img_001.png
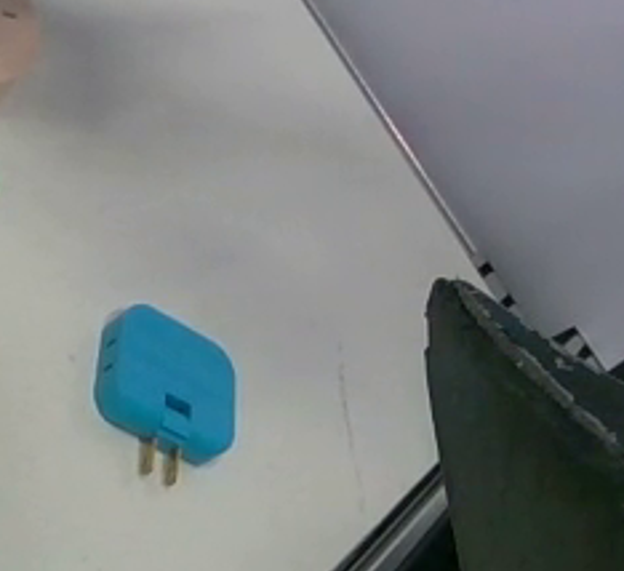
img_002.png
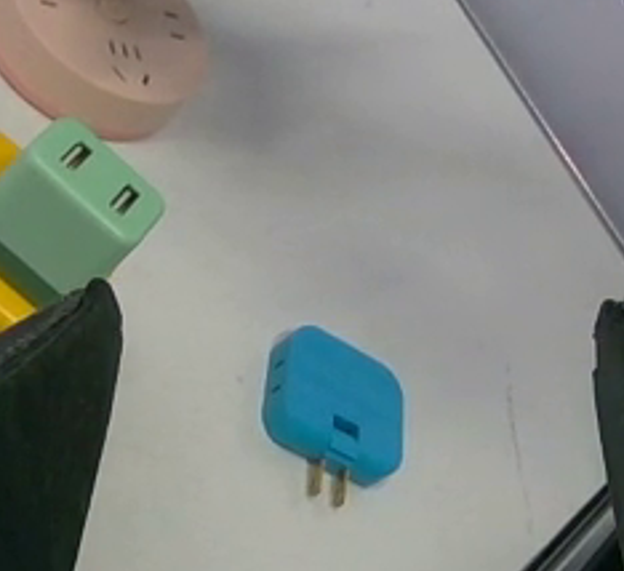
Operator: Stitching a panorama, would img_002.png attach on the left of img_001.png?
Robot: Yes
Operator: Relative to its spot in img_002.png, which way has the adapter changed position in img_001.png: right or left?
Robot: Left
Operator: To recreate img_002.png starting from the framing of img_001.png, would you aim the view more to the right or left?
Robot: Left
